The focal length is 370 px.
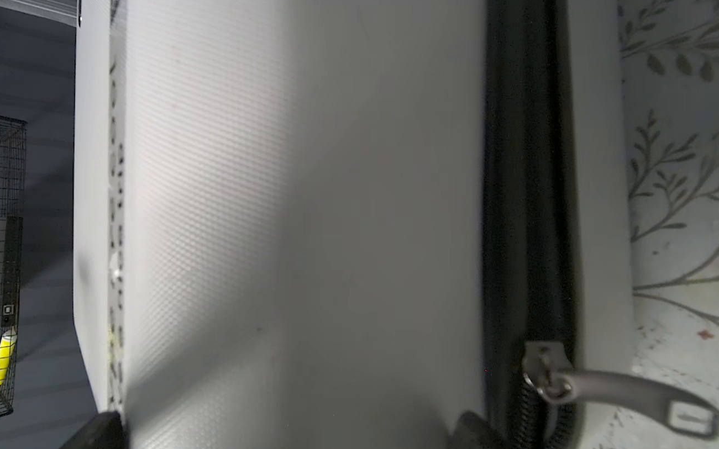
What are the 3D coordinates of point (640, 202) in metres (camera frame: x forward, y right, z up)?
(0.198, 0.124, 0.009)

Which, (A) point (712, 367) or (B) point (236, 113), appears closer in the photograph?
(B) point (236, 113)

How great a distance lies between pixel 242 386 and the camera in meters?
0.077

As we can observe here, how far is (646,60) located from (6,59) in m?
0.784

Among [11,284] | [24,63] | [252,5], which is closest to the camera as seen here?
[252,5]

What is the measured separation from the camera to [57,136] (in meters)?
0.551

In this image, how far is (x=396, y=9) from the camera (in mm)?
74

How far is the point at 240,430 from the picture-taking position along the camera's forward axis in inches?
3.03

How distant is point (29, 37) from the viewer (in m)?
0.525

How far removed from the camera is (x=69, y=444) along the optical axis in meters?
0.069

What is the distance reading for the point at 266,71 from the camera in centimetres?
6.5

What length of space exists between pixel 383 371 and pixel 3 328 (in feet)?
1.860

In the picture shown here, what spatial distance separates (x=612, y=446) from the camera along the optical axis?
0.204m

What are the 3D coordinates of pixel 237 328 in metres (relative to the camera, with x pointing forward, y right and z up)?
(0.076, -0.027, -0.021)

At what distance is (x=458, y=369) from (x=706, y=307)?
13.8cm

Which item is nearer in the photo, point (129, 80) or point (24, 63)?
point (129, 80)

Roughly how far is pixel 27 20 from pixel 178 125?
29.61 inches

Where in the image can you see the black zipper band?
[523, 186]
